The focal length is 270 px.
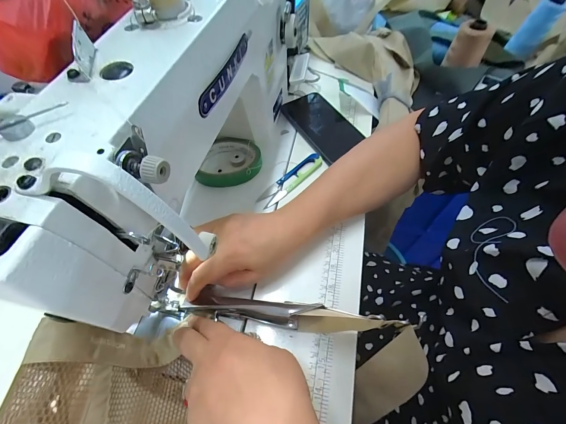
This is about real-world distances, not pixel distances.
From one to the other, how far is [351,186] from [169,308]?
0.829 ft

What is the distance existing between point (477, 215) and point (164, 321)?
34.3 centimetres

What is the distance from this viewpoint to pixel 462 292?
0.23 metres

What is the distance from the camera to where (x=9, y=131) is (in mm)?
143

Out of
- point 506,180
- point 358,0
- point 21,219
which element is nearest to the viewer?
point 21,219

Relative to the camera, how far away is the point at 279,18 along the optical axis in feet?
1.27

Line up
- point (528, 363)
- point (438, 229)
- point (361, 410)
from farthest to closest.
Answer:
point (438, 229) > point (361, 410) > point (528, 363)

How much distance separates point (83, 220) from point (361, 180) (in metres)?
0.27

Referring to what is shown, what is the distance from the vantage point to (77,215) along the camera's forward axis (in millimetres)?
134

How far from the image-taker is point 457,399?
0.21 metres

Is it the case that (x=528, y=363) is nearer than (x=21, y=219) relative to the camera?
No

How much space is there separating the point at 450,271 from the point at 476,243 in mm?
36

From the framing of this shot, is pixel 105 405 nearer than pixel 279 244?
Yes

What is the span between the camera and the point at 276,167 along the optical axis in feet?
1.37

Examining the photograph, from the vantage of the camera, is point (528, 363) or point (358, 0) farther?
point (358, 0)

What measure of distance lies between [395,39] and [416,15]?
5.04 inches

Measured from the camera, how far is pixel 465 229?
0.847ft

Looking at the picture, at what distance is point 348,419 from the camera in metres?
0.25

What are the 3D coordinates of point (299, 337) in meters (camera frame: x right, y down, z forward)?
(0.017, 0.133, 0.287)

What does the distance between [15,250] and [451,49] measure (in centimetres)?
63.3

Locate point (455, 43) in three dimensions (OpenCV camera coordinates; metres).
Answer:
(0.300, -0.294, 0.469)

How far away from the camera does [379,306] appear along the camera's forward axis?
0.45m

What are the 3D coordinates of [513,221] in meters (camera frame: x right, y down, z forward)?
(0.195, 0.008, 0.228)
